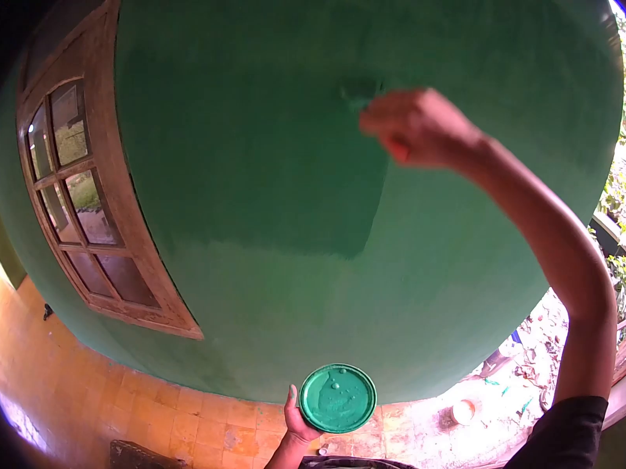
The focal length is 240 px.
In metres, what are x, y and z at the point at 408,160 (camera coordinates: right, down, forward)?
(0.096, -0.077, 0.224)

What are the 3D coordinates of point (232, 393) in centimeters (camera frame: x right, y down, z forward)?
(-53.0, 97.6, 120.0)

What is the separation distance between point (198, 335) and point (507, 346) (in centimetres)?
181.4

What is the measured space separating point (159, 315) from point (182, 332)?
10.9 cm

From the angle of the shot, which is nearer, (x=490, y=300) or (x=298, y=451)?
(x=298, y=451)

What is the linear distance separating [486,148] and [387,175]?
0.686ft

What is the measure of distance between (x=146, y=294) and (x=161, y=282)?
208mm

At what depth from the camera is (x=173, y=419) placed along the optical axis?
99.1 cm

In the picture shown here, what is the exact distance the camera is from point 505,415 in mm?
914

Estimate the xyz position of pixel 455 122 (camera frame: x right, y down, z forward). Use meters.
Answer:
(0.140, -0.116, 0.192)

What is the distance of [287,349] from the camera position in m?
0.762

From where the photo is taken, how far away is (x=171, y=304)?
0.657m

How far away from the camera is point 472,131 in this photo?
0.638 feet

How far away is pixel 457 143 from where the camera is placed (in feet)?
0.647

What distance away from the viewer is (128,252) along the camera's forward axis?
552 mm

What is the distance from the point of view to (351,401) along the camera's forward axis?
446 millimetres

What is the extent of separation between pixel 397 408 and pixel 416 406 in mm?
131

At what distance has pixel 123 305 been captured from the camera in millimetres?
731

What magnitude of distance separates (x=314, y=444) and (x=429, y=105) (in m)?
1.579
